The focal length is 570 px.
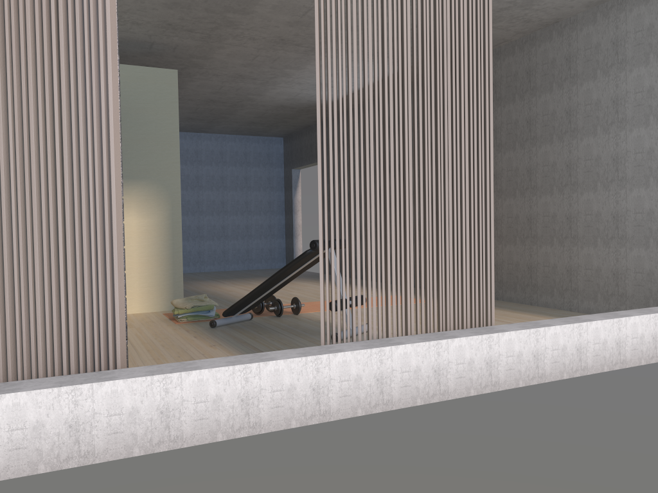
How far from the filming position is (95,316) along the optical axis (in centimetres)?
236

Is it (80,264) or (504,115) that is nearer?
(80,264)

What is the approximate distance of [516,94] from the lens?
5.97 m

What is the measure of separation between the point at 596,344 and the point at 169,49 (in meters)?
5.00

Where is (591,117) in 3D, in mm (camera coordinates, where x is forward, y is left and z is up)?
(5147, -2371, 1164)

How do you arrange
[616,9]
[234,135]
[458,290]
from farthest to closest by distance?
[234,135] > [616,9] > [458,290]

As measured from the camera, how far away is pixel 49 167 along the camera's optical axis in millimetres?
2276

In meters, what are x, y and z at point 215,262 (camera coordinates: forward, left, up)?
(11.49, 2.29, -0.33)

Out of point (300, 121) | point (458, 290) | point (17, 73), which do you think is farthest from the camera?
point (300, 121)

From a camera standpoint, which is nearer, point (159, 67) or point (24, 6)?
point (24, 6)

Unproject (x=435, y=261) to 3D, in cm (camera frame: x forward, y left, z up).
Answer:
(310, -58, -8)

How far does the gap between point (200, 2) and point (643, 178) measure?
3979 mm

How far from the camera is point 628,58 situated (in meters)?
4.80

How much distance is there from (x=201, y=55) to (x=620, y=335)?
5015mm

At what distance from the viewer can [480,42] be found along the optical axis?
3.22 meters

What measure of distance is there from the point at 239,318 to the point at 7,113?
10.2 feet

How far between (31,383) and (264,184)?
989 cm

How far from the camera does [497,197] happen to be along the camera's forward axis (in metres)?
6.27

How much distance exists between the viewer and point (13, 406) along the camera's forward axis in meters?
2.06

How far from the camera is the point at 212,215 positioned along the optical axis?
450 inches

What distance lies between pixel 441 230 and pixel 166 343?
7.48 feet

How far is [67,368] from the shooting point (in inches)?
91.8

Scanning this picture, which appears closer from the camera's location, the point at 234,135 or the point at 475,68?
the point at 475,68
